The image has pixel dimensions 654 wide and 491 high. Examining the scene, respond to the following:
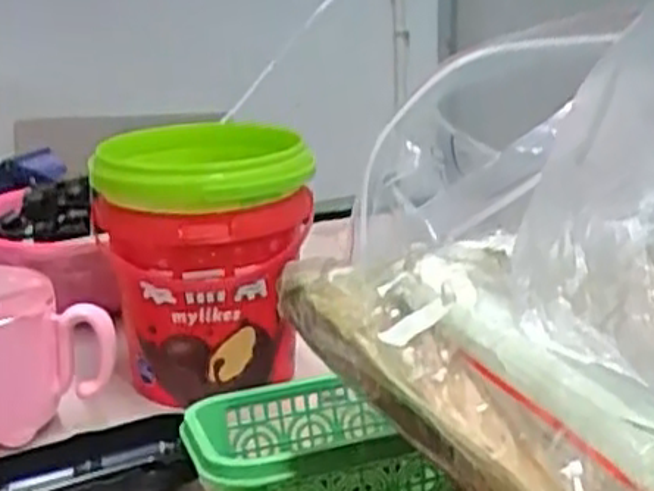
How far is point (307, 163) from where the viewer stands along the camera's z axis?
0.559m

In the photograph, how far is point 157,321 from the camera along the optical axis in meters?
0.548

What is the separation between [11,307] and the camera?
50.1cm

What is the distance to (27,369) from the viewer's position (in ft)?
1.687

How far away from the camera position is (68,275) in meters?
0.679

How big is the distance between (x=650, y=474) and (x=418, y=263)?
147 millimetres

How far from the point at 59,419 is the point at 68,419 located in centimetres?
1.3

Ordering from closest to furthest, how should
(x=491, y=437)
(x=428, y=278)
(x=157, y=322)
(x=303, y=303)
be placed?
(x=491, y=437) → (x=428, y=278) → (x=303, y=303) → (x=157, y=322)

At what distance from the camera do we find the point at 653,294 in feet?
1.007

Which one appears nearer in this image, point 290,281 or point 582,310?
point 582,310

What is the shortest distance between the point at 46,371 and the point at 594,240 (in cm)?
33.0

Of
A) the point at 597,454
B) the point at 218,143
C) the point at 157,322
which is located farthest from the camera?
the point at 218,143

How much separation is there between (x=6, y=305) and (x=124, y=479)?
4.49 inches

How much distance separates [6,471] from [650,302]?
1.076 feet

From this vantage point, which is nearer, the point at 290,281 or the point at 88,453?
the point at 290,281

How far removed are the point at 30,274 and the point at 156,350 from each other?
0.287ft

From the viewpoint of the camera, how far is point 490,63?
57.2 centimetres

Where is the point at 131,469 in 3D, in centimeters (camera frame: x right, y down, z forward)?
(-10.5, 12.0, 49.5)

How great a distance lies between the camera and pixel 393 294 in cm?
34.0

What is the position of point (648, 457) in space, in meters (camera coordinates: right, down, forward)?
(0.073, 0.048, 0.214)

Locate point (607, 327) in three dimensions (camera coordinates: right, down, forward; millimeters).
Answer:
(83, 24, 279)

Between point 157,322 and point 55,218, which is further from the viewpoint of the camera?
point 55,218

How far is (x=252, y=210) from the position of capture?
0.534 metres
